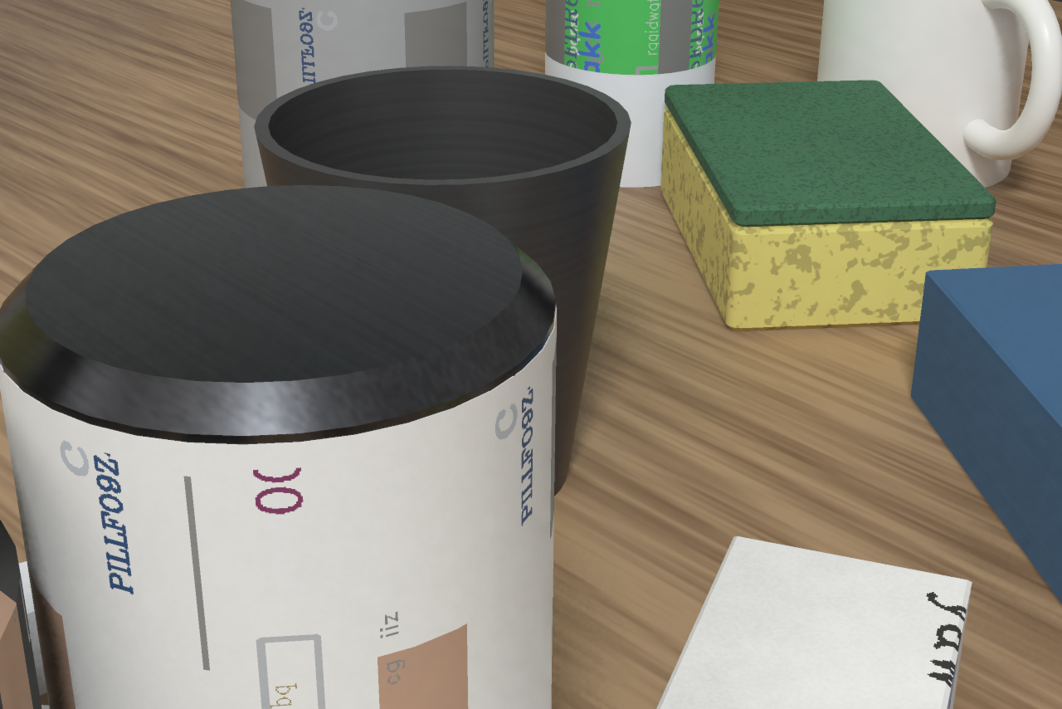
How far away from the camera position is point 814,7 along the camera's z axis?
2.590 feet

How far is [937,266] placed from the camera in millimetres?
459

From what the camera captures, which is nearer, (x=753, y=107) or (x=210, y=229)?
(x=210, y=229)

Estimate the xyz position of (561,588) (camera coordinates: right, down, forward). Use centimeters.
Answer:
(0.6, 5.0, 35.0)

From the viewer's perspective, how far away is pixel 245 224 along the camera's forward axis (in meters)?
0.208

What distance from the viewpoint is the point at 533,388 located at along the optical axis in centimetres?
18.7

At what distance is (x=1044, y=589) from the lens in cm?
35.0

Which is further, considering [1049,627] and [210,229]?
[1049,627]

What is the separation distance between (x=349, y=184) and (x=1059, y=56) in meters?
0.281

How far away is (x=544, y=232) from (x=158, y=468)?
0.569 feet

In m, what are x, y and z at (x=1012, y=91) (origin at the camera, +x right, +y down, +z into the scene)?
(0.165, -0.090, 0.561)

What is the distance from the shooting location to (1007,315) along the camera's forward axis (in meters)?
0.387

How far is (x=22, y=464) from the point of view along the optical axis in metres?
0.185

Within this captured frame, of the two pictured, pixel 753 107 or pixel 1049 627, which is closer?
pixel 1049 627

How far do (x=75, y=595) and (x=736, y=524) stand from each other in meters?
0.213

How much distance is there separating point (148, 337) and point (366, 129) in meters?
0.217

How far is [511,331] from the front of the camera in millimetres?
184
